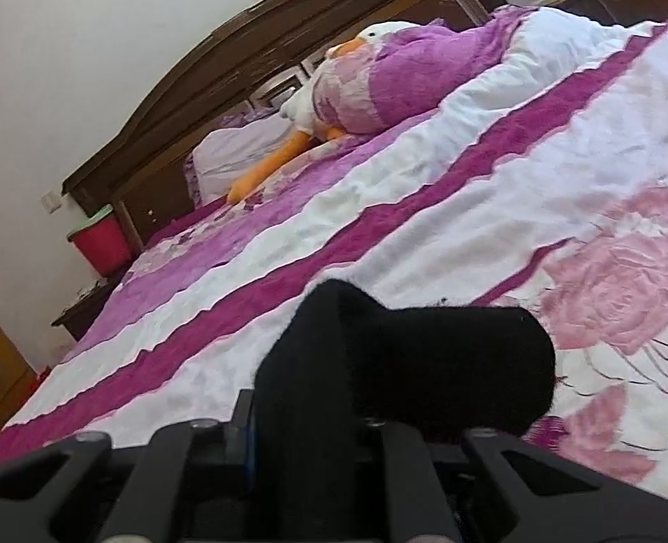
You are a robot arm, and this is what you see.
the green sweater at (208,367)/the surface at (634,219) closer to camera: no green sweater visible
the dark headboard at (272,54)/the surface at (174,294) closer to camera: the surface at (174,294)
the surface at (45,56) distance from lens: 1.97 m
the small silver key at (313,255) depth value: not found
